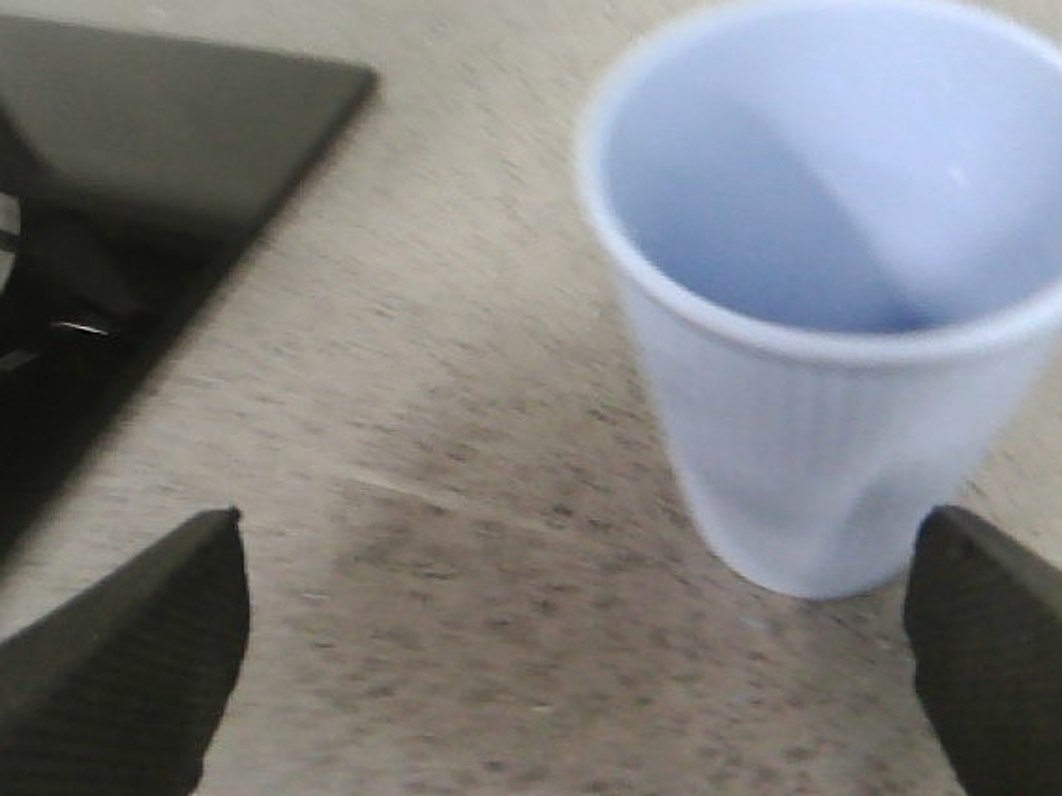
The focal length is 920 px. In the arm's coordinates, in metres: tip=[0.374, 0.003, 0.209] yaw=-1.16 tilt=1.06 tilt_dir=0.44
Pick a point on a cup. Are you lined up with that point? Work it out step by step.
Cup: pixel (862, 196)
Spot straight below the gripper: (627, 780)
Error right in the picture ≈ 0.053 m
Error up in the picture ≈ 0.090 m
Picture right, in the arm's axes = (cos(yaw), sin(yaw)) = (cos(-1.16), sin(-1.16)) = (0.399, -0.917)
Picture up, in the arm's axes = (-sin(yaw), cos(yaw)) = (0.917, 0.399)
Move = error right · picture right + error up · picture up = 0.053 · (0.399, -0.917) + 0.090 · (0.917, 0.399) = (0.104, -0.013) m
Goal = tip + move = (0.374, 0.003) + (0.104, -0.013) = (0.478, -0.010) m
Distance to move = √(0.104² + (-0.013)²) = 0.105 m
Lined up (within 0.02 m)? 0.105 ≥ 0.02, so no
